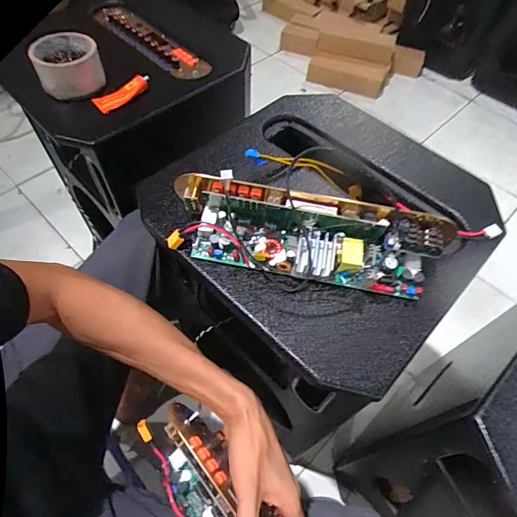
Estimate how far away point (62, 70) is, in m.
0.524
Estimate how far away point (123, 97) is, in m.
0.538
